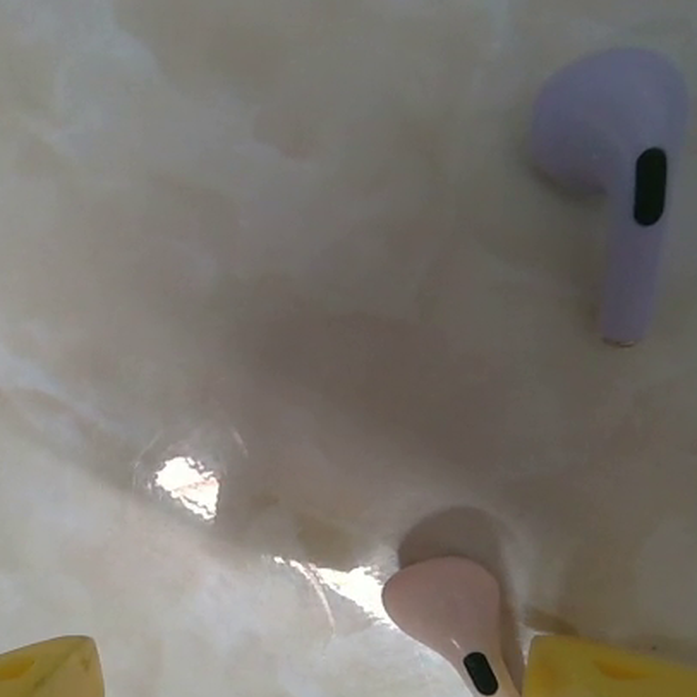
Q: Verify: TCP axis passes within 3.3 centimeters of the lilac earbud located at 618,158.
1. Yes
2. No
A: 2.
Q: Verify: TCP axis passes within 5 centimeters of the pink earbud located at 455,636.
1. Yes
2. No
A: 1.
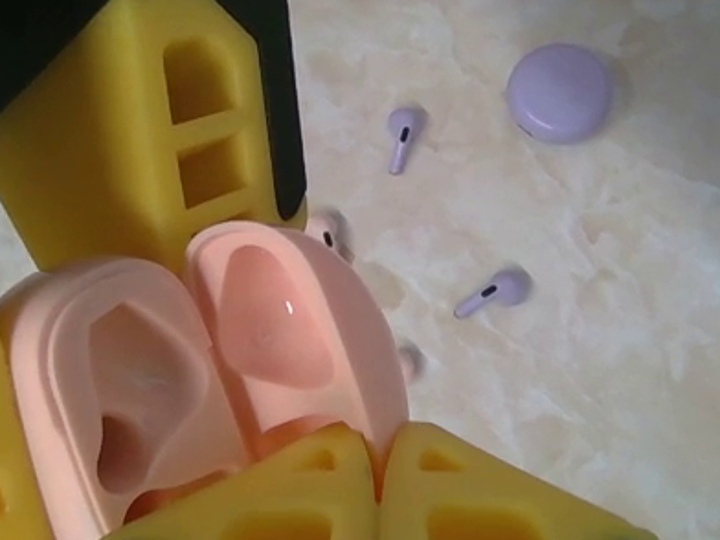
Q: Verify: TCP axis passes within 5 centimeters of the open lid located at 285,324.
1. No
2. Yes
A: 2.
